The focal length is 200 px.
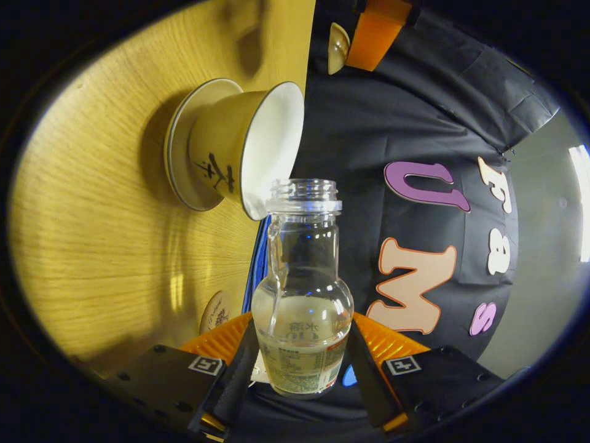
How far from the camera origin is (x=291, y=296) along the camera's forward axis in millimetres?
90

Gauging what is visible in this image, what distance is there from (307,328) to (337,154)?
697 millimetres

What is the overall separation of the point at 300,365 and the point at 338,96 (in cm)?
96.9

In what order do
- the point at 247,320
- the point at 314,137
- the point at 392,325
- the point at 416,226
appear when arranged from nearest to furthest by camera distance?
the point at 247,320 → the point at 392,325 → the point at 416,226 → the point at 314,137

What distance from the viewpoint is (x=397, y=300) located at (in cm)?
52.7

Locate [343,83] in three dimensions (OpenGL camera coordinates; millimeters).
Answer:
(207, 706, -658)

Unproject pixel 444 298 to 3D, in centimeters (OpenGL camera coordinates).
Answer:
(54.3, -31.9, -51.3)

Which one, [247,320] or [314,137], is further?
[314,137]

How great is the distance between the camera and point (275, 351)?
0.281ft

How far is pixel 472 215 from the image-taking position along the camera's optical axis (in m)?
0.59

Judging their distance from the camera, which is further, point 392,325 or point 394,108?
point 394,108

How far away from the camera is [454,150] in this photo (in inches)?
25.71

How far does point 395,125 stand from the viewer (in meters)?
0.69

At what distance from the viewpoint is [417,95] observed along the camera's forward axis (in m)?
0.59

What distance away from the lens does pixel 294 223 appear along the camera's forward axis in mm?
92

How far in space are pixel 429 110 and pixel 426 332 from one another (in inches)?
42.97

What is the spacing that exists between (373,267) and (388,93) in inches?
33.65

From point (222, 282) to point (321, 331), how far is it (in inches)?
6.88

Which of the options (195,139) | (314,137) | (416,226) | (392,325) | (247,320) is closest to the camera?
(195,139)

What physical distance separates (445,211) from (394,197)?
0.778 feet

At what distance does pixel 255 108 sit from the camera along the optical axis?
69 millimetres

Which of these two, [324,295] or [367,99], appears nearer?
[324,295]

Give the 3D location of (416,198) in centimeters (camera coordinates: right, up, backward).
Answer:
(42.9, 9.6, -59.9)
